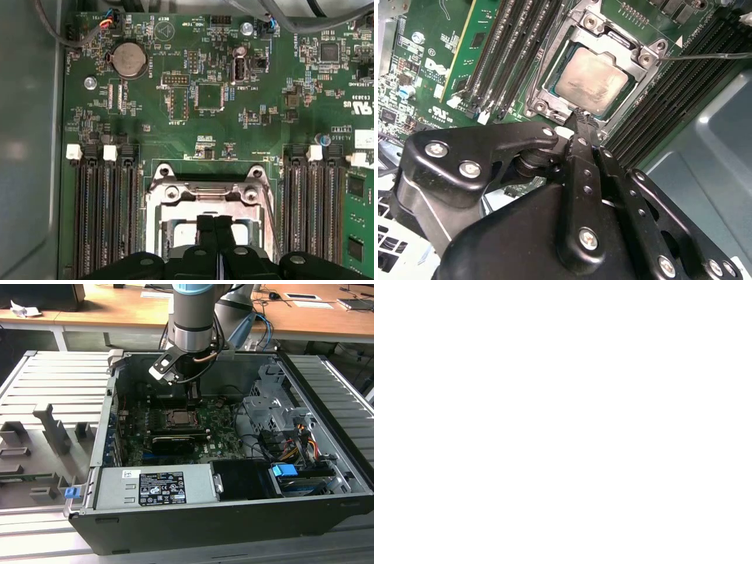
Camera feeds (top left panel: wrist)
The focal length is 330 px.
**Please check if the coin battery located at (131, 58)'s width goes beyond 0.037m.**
no

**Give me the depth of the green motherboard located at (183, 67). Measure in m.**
0.198m

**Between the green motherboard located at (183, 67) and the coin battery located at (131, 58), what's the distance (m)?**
0.032m

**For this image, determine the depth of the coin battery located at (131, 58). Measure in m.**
0.192m

